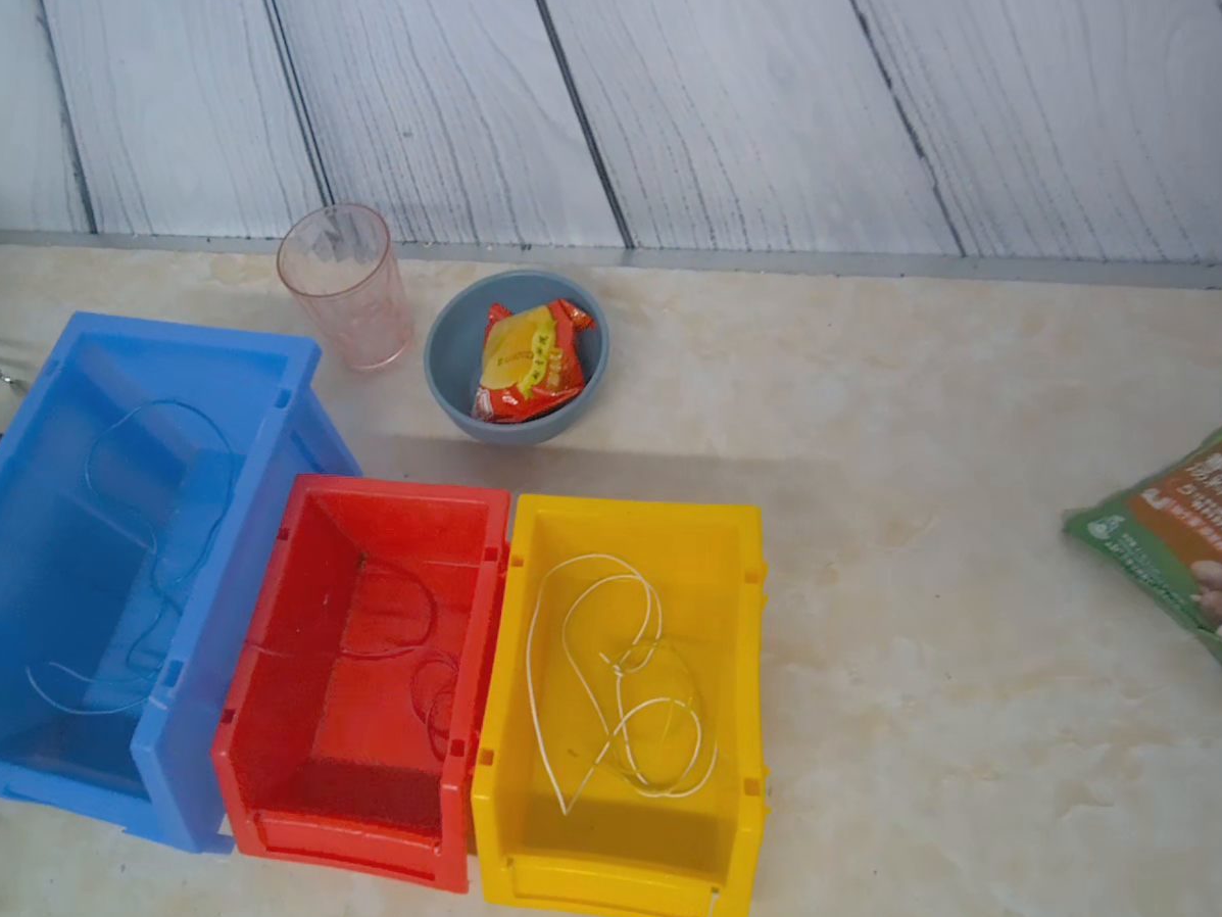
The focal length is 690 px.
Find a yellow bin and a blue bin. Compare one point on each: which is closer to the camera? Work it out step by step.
Yellow bin: pixel (604, 886), depth ≈ 30.9 cm
Blue bin: pixel (52, 778), depth ≈ 34.3 cm
Compare the depths: 30.9 < 34.3
Answer: yellow bin
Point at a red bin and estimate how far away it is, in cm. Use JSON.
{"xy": [349, 842], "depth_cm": 32.8}
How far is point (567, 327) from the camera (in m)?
0.43
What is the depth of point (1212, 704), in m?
0.34
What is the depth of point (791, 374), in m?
0.45
